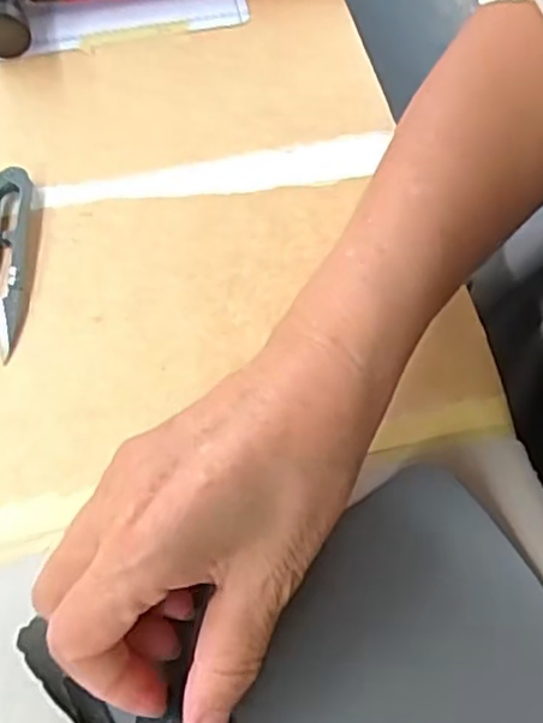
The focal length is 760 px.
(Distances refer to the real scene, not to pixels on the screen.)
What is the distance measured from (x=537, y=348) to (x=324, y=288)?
22.6 centimetres

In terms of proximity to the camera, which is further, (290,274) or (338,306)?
(290,274)

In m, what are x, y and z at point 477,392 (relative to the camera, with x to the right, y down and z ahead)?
(0.090, 0.013, 0.329)

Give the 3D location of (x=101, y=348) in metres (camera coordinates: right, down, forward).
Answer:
(-0.076, -0.006, 0.345)

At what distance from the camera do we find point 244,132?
1.329 ft

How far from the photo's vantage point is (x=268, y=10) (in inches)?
17.67

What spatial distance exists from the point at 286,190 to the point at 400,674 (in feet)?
0.763

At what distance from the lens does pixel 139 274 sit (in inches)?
14.30

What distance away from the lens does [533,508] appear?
11.99 inches

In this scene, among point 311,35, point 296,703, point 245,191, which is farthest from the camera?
point 311,35

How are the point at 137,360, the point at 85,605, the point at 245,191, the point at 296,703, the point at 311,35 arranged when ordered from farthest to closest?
the point at 311,35 > the point at 245,191 > the point at 137,360 > the point at 296,703 > the point at 85,605

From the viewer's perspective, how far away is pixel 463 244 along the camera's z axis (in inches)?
11.17

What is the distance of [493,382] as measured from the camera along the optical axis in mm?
334

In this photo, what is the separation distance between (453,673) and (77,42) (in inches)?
15.02

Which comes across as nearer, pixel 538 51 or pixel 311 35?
pixel 538 51

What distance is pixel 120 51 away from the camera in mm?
436

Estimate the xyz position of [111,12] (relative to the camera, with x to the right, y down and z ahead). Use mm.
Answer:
(-94, -205, 446)

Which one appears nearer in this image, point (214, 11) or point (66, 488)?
point (66, 488)

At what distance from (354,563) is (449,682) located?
0.171 ft

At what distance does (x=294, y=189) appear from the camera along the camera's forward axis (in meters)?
0.386

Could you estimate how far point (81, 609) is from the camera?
239mm

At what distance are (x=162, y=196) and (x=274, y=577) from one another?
21.7 centimetres

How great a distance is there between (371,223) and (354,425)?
0.079m
